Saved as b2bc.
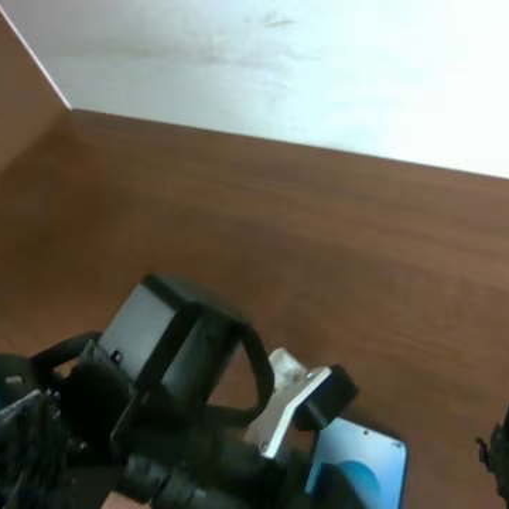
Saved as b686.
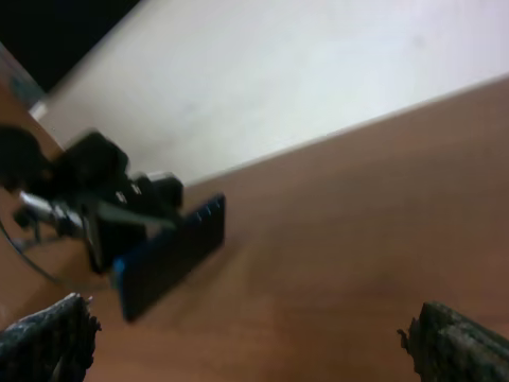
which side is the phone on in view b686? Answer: left
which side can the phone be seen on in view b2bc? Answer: right
